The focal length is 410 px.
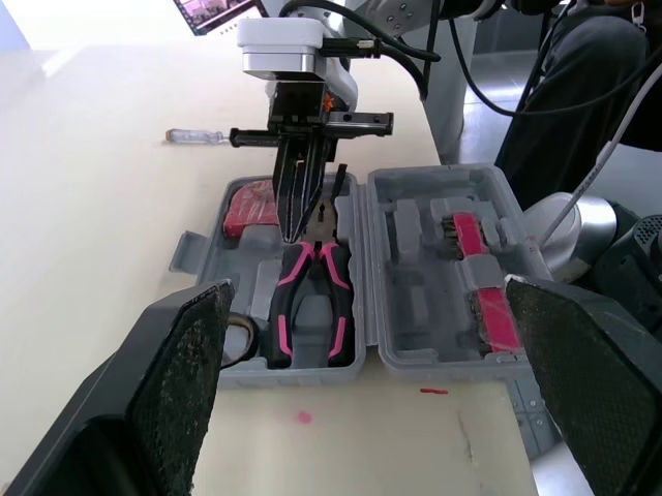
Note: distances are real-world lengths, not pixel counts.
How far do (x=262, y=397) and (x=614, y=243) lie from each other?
1.133 feet

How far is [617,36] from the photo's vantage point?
74.3 cm

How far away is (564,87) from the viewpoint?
0.786m

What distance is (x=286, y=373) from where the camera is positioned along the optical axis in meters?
0.248

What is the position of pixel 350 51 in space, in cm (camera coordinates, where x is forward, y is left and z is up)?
(22.0, -0.9, 10.8)

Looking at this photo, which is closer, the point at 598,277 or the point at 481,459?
the point at 481,459

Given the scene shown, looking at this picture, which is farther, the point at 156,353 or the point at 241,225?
the point at 241,225

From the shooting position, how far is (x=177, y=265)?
32.6cm

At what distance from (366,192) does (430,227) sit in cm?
6.1

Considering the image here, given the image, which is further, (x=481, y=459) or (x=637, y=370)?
(x=481, y=459)

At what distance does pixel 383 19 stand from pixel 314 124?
11.7 cm

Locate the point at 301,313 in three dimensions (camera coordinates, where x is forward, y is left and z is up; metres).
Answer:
(0.282, 0.022, -0.043)

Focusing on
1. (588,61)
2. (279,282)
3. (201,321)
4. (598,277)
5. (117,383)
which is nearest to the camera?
(117,383)

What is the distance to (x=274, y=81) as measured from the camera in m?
0.255

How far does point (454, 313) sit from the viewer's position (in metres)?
0.273

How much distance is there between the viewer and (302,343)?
26.9 centimetres

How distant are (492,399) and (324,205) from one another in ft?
0.647

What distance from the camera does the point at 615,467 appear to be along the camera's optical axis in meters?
0.065

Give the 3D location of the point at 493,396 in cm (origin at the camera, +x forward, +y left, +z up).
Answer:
(24.5, -9.6, -8.7)

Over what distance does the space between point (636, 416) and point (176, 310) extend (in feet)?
0.249

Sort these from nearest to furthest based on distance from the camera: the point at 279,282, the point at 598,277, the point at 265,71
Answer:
1. the point at 265,71
2. the point at 279,282
3. the point at 598,277

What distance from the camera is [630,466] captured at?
6.2 centimetres

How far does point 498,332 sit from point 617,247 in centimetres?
19.9
